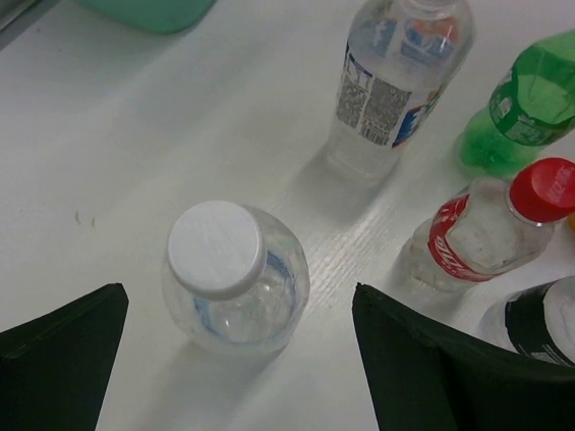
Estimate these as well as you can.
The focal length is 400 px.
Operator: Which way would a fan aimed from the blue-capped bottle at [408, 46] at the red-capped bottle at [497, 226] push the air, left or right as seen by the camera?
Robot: right
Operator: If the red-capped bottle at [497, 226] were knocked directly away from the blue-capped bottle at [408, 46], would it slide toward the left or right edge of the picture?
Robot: right
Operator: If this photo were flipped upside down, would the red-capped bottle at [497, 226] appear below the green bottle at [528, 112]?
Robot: no
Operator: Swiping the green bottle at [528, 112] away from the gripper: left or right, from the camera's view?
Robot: right
